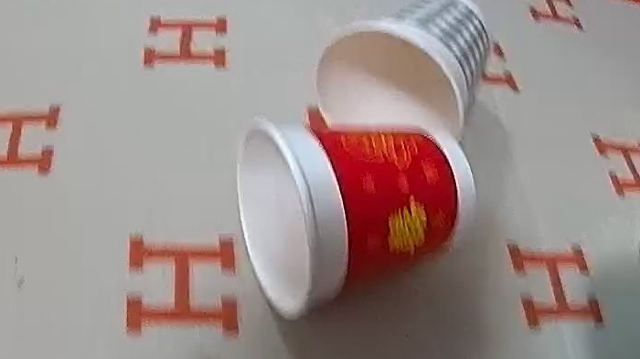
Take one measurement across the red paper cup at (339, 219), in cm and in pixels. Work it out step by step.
True size ≈ 9.6 cm
Edge pixels: (241, 219), (472, 219)
Apparent size = 472 - 241 = 231 px
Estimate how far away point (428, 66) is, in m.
0.220
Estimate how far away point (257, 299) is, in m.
0.234
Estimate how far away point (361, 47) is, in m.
0.234
